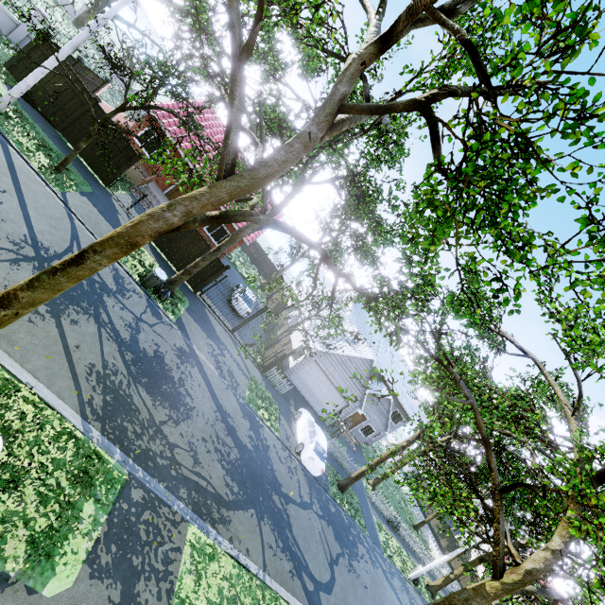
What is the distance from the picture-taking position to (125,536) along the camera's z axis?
21.7 feet

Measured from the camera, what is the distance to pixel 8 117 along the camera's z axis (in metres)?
12.0

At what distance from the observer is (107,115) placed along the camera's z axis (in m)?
12.2

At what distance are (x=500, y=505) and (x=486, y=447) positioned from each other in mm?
1468

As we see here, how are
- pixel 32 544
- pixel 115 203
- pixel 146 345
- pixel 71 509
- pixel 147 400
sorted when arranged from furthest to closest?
pixel 115 203, pixel 146 345, pixel 147 400, pixel 71 509, pixel 32 544

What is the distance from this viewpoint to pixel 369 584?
1573 centimetres

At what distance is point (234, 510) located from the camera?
33.6 ft

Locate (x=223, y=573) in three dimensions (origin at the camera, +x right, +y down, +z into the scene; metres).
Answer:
(-2.16, 7.41, 8.28)

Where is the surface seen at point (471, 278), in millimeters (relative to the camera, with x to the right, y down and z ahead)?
(3003, -429, 5383)

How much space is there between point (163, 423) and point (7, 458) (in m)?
4.38

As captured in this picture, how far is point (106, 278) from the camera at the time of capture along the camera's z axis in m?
11.6

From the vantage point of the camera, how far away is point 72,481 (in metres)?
6.38

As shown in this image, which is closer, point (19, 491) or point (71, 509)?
point (19, 491)

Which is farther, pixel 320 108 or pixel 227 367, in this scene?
pixel 227 367

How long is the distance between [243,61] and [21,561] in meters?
9.12

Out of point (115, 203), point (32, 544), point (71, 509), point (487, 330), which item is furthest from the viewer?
point (115, 203)

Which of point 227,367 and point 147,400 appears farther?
point 227,367

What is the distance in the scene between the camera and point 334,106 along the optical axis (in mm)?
5387

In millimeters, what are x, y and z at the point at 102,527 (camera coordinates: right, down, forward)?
(-4193, 4708, 6344)

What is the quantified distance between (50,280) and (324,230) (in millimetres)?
32008

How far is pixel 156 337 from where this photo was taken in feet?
39.9

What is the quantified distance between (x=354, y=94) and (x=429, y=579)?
36657 millimetres

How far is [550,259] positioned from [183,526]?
10.5 metres
